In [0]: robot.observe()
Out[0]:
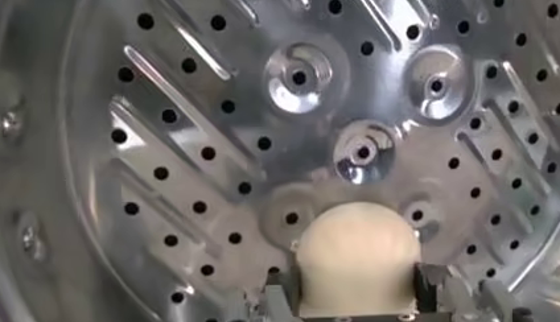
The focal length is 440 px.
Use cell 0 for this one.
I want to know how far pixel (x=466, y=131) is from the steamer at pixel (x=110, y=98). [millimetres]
179

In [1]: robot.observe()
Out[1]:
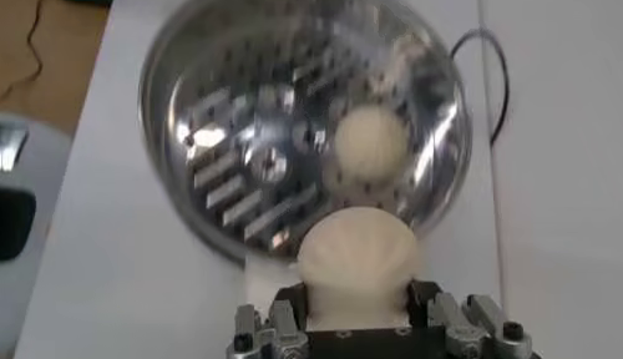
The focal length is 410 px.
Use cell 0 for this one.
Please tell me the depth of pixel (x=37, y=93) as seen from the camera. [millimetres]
178

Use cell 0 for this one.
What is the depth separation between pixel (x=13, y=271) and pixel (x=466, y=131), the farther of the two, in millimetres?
71

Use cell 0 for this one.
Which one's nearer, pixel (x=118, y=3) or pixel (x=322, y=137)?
pixel (x=118, y=3)

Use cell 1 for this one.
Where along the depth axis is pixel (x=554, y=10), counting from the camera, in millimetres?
761

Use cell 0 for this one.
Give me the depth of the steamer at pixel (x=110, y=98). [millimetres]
205

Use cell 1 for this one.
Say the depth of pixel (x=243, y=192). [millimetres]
407

